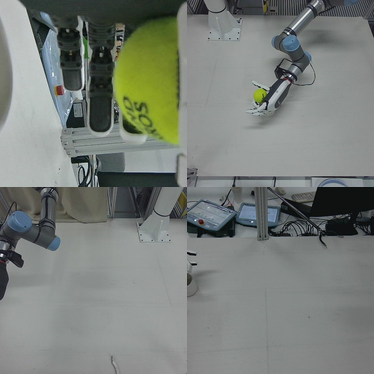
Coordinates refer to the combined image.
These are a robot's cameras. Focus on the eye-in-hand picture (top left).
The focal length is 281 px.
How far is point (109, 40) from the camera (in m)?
0.17
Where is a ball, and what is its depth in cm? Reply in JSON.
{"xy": [150, 79], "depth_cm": 9.6}
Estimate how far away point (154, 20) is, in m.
0.10
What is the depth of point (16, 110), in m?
0.41
